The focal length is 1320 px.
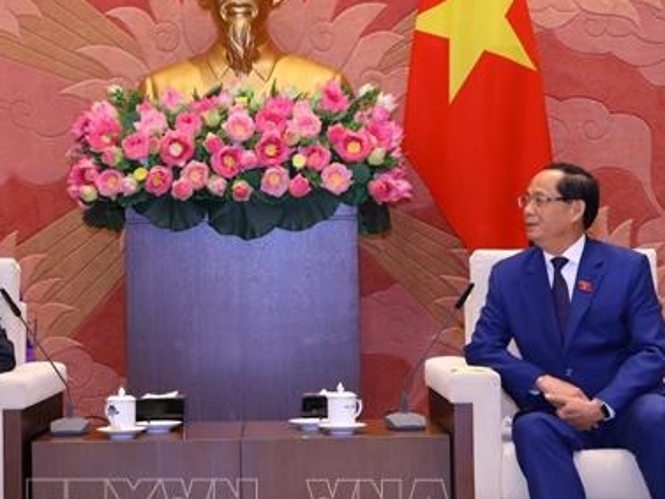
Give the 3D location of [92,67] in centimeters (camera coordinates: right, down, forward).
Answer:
(-93, -71, 508)

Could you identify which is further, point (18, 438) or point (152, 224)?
point (152, 224)

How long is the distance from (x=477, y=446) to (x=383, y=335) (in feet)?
5.89

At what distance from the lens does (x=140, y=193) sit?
155 inches

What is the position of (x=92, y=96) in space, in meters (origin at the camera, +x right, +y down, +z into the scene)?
(-0.93, -0.60, 5.06)

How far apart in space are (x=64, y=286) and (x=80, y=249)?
16 centimetres

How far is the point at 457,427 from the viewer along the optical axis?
11.0 feet

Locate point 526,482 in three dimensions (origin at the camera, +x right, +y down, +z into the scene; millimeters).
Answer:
(481, 579, 3311)

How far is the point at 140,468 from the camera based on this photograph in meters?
3.34

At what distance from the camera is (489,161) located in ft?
15.6

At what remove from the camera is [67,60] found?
507cm

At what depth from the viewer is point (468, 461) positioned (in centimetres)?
332

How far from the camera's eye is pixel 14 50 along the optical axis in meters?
5.06

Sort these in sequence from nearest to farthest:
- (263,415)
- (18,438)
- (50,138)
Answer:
(18,438) → (263,415) → (50,138)

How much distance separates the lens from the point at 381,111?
13.2 ft

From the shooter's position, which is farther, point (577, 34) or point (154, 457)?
point (577, 34)

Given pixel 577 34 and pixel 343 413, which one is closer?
pixel 343 413

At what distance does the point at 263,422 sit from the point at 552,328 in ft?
2.90

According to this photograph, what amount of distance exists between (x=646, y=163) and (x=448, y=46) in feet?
3.10

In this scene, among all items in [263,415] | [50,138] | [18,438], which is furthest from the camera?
[50,138]

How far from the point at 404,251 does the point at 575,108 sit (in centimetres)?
86

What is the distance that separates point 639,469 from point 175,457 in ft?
3.80

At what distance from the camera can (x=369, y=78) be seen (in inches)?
202
